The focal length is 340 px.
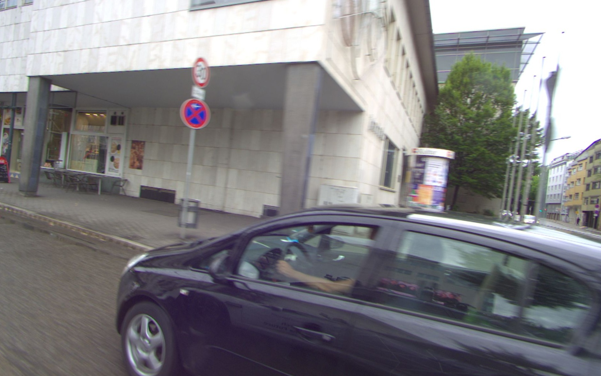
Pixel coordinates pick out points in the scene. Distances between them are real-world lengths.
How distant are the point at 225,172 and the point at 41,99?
6372 mm

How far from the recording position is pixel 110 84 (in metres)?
10.7

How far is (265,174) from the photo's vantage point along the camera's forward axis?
11777 mm

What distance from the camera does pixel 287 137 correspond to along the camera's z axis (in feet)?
23.0

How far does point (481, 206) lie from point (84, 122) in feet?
104

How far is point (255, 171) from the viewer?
1194 cm

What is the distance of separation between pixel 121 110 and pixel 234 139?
20.8 ft

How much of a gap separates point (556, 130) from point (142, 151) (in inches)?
551

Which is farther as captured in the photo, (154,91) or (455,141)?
(455,141)

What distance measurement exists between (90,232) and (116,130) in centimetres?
942

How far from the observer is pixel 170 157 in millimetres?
13598

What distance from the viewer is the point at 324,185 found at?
10379 millimetres

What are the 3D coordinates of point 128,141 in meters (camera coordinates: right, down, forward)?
(-7.59, -1.96, 14.65)

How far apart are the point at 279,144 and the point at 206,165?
3.22 m

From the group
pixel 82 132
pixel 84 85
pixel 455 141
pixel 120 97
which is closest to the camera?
pixel 84 85

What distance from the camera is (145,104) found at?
525 inches

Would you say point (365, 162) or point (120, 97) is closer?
point (365, 162)

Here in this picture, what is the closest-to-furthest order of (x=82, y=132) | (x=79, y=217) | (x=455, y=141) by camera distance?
(x=79, y=217) < (x=82, y=132) < (x=455, y=141)

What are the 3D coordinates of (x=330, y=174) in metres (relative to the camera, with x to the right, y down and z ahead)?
(0.96, -0.42, 10.83)

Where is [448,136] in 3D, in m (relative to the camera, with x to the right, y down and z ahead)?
(10.66, -3.60, 24.54)

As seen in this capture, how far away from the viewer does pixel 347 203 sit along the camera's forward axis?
10.0 m

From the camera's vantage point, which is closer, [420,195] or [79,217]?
[79,217]

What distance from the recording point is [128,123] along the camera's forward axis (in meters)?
14.7
